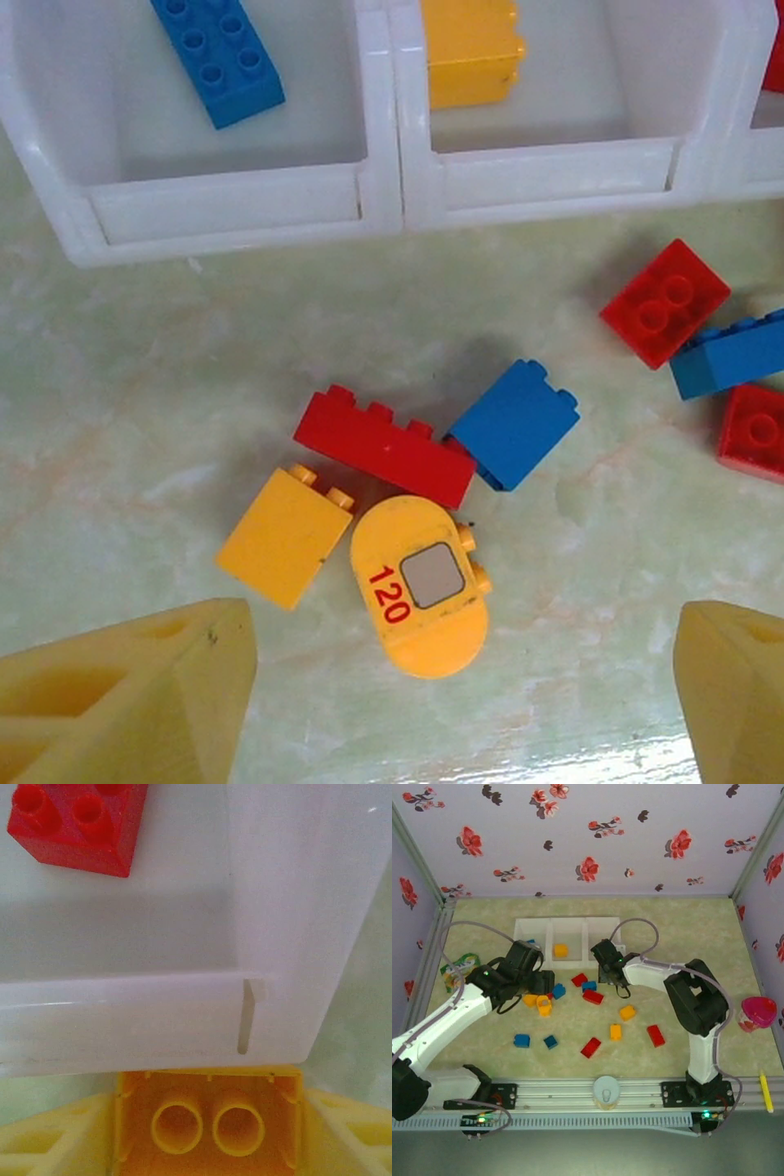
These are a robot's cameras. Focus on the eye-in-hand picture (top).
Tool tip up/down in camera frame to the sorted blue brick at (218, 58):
up
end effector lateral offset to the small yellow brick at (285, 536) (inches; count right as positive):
-2.4
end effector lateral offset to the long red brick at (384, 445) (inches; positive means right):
-1.2
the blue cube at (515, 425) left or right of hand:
right
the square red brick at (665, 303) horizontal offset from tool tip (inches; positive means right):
3.2
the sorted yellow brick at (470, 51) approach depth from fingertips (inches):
8.5
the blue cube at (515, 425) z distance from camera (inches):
9.2
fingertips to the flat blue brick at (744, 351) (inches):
7.7
